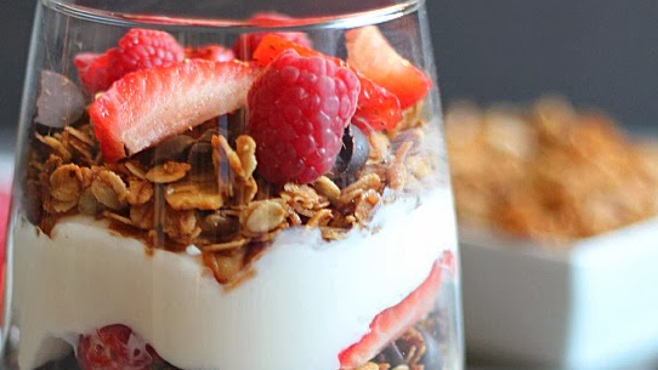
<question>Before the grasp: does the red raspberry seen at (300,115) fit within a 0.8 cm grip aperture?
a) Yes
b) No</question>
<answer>b</answer>
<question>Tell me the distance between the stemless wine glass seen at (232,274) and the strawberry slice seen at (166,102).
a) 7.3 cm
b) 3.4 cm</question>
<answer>b</answer>
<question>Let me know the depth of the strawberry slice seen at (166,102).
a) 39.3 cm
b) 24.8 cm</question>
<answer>a</answer>
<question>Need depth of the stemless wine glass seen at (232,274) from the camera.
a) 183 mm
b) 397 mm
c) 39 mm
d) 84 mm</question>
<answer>b</answer>
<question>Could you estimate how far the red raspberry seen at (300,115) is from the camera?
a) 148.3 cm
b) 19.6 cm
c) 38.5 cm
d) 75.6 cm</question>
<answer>c</answer>
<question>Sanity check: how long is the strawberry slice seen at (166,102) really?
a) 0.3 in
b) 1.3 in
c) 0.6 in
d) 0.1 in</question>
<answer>b</answer>
